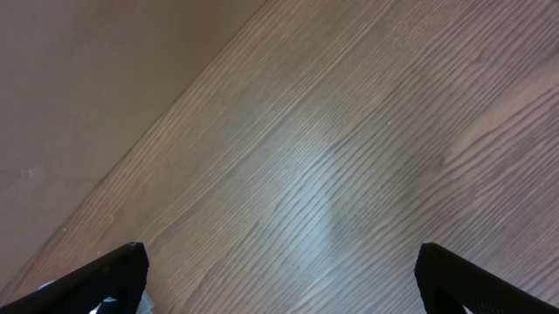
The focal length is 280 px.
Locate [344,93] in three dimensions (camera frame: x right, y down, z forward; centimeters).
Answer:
(10.2, -9.4, 42.9)

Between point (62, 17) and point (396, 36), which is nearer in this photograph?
point (62, 17)

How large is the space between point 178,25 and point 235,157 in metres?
0.211

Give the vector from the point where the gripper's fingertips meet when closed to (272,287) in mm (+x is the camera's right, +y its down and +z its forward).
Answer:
(-7, 159, 321)

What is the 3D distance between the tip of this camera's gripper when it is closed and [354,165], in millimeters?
336

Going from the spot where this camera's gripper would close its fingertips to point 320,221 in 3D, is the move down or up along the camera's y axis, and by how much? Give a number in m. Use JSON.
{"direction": "down", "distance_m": 0.060}

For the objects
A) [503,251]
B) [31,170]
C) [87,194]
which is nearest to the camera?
[503,251]

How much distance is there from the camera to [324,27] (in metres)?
0.452

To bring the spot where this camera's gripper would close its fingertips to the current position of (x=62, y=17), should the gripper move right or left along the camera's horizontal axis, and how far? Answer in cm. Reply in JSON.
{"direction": "left", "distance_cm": 22.7}

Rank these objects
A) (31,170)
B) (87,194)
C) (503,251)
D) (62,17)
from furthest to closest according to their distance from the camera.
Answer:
1. (87,194)
2. (31,170)
3. (503,251)
4. (62,17)

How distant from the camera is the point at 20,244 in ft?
1.610

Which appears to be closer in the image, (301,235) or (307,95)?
(301,235)

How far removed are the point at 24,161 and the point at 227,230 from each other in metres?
0.296

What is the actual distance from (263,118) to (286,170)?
0.094 meters

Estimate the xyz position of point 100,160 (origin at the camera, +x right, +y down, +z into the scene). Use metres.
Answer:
(-0.302, 0.007, 0.483)

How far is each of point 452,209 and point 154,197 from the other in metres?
0.458

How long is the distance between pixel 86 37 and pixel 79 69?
0.144ft

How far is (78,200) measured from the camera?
0.513 m

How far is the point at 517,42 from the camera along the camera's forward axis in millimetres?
380

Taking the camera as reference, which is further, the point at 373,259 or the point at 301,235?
the point at 301,235

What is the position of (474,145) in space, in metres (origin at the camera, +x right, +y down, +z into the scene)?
(0.264, -0.014, 0.375)

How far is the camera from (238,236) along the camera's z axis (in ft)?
1.440

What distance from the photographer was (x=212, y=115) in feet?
1.574

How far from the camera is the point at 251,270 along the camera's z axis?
16.80 inches

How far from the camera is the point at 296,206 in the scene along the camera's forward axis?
42.3cm

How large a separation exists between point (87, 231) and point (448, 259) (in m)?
0.594

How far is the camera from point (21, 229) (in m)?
0.468
